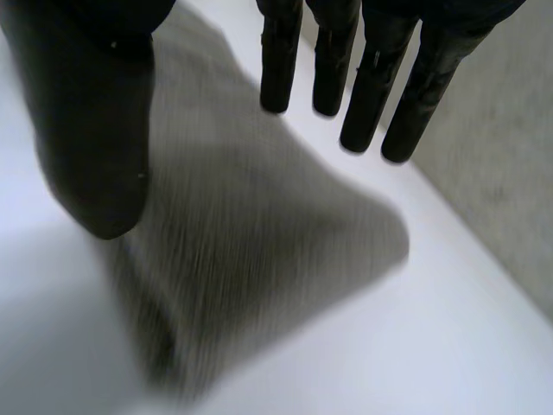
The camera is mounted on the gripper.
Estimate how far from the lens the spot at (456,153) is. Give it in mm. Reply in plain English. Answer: The spot at (456,153) appears at a camera distance of 604 mm.
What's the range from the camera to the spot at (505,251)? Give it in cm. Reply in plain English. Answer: Looking through the camera, the spot at (505,251) is about 57 cm away.
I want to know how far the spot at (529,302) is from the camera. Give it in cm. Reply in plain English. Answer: The spot at (529,302) is at a depth of 55 cm.
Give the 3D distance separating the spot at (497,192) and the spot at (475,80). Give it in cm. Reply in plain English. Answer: Between the spot at (497,192) and the spot at (475,80), the distance is 19 cm.
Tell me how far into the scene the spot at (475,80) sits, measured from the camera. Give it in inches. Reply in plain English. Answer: The spot at (475,80) lies at roughly 23 in from the camera.
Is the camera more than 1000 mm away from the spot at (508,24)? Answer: No.
